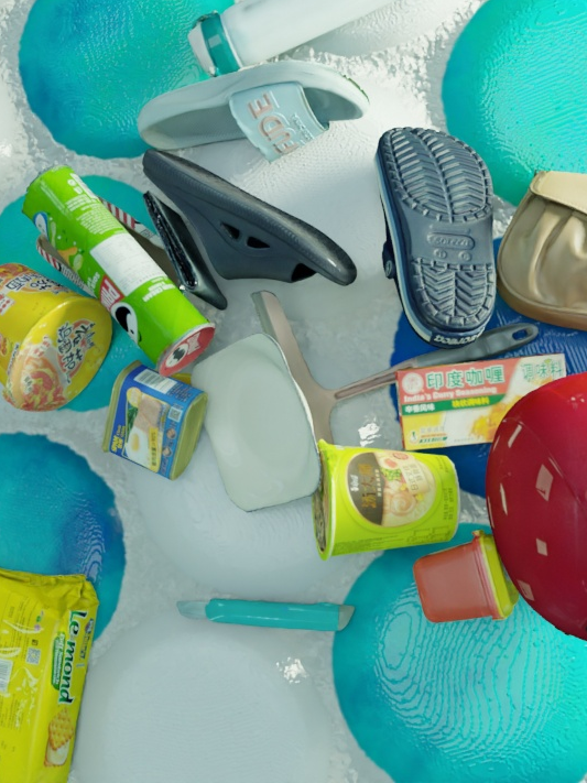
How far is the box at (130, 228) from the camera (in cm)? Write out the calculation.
Opposite edges: (36, 248), (166, 251)
Real size parallel to the image plane ≈ 13.8 cm
Apparent size = sqrt((166 - 36)^2 + (251 - 248)^2) = 130 px
Focal length ≈ 1010 px
Distance from the camera = focal length * real size / apparent size = 1010 * 13.8 / 130 = 107.2 cm
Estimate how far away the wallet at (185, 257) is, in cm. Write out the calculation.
Opposite edges: (148, 191), (209, 304)
Real size parallel to the image plane ≈ 13.1 cm
Apparent size = sqrt((209 - 148)^2 + (304 - 191)^2) = 128 px
Distance from the camera = focal length * real size / apparent size = 1010 * 13.1 / 128 = 103.4 cm
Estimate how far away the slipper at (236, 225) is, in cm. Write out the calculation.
Opposite edges: (143, 170), (353, 282)
Real size parallel to the image plane ≈ 24.4 cm
Apparent size = sqrt((353 - 143)^2 + (282 - 170)^2) = 238 px
Distance from the camera = focal length * real size / apparent size = 1010 * 24.4 / 238 = 103.5 cm
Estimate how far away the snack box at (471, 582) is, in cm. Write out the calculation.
Opposite edges: (421, 605), (503, 568)
Real size parallel to the image plane ≈ 8.3 cm
Apparent size = sqrt((503 - 421)^2 + (605 - 568)^2) = 90 px
Distance from the camera = focal length * real size / apparent size = 1010 * 8.3 / 90 = 93.1 cm
